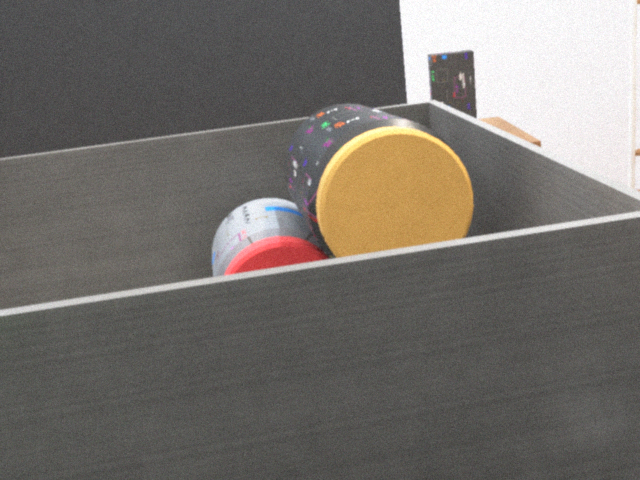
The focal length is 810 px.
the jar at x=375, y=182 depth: 36.9 centimetres.
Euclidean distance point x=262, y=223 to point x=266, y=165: 9.2 centimetres.
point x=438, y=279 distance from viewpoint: 27.3 centimetres.
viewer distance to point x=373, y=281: 26.9 centimetres.
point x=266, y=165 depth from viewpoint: 55.2 centimetres.
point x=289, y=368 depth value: 27.4 centimetres.
